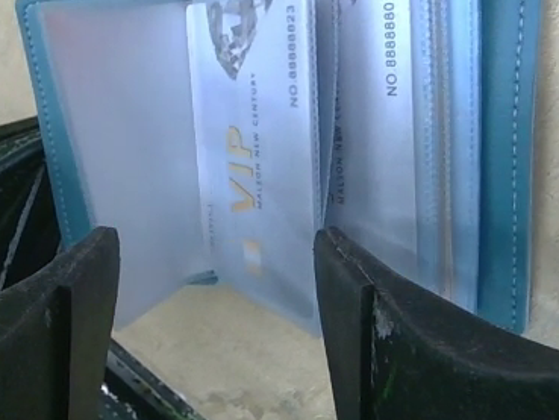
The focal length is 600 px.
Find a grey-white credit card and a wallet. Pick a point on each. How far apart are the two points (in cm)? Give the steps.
Grey-white credit card: at (249, 41), depth ~ 15.4 cm
Wallet: at (235, 112), depth ~ 16.5 cm
Offset in the image plane ~ 1.8 cm
Depth offset = 16.5 - 15.4 = 1.1 cm
Distance = sqrt(offset in the image plane**2 + depth offset**2) = sqrt(1.8**2 + 1.1**2) = 2.1 cm
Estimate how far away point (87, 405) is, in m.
0.114
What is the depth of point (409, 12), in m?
0.137
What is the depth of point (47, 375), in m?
0.088
